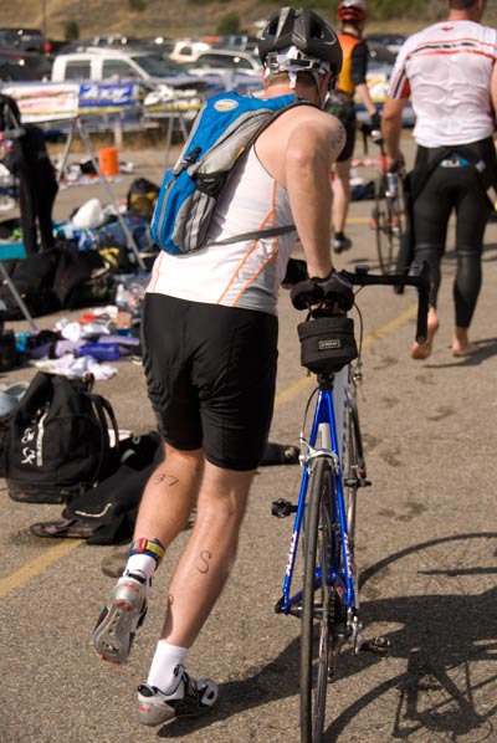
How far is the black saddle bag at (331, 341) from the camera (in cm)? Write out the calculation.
Edges: (300, 345), (356, 345)
Physical size ~ 16.0 cm
Size in the image = 356 - 300 = 56 px
Focal length ~ 1140 px
Depth = focal length * physical size / size in the image = 1140 * 16.0 / 56 = 325.7 cm
